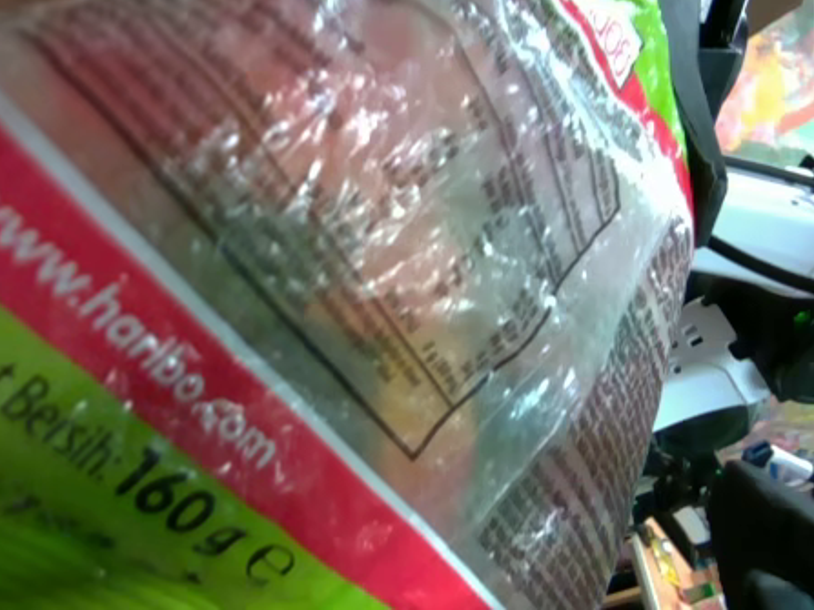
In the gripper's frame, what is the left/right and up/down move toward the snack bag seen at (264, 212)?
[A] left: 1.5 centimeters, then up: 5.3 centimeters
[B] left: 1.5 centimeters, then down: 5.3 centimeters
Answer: [A] left: 1.5 centimeters, then up: 5.3 centimeters
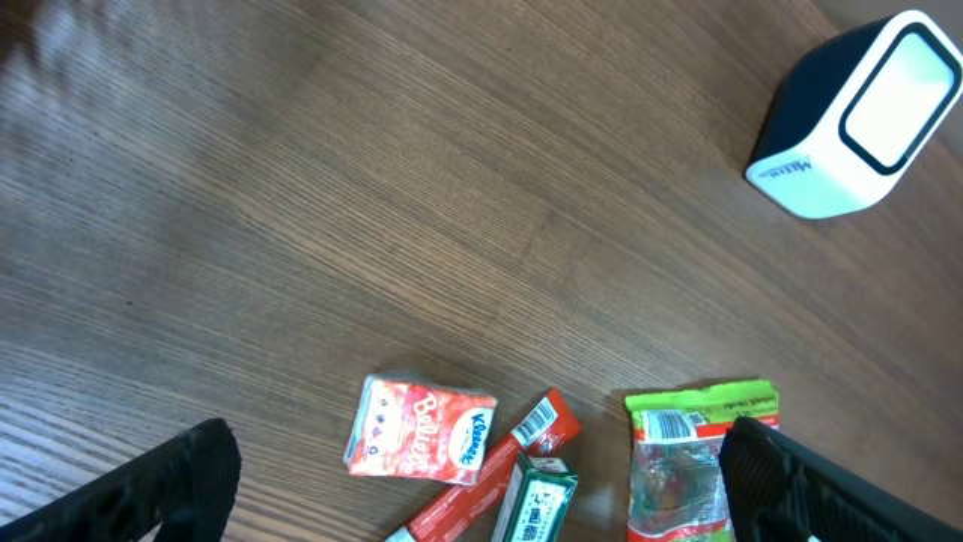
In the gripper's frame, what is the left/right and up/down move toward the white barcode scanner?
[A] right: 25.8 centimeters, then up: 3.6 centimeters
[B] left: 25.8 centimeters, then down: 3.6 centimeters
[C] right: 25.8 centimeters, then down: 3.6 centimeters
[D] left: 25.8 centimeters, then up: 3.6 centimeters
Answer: [A] right: 25.8 centimeters, then up: 3.6 centimeters
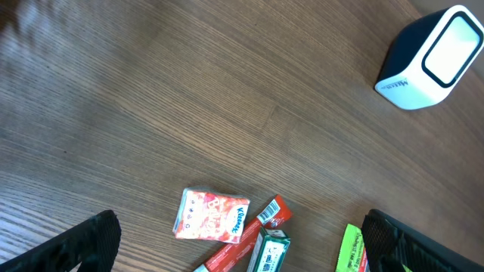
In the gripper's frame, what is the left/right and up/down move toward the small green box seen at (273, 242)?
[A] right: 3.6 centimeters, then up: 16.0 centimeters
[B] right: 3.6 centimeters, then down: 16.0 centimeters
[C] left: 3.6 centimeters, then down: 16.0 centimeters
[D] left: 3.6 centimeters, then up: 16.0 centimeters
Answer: [B] right: 3.6 centimeters, then down: 16.0 centimeters
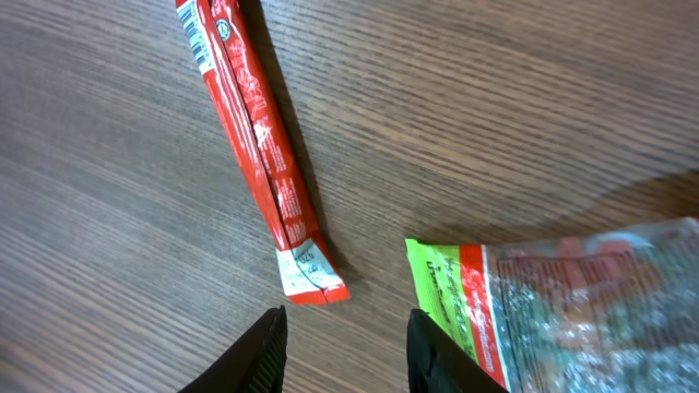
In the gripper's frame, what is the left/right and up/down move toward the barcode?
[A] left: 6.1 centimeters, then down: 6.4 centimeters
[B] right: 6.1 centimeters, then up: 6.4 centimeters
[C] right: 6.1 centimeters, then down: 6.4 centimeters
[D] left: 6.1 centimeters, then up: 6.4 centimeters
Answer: [D] left: 6.1 centimeters, then up: 6.4 centimeters
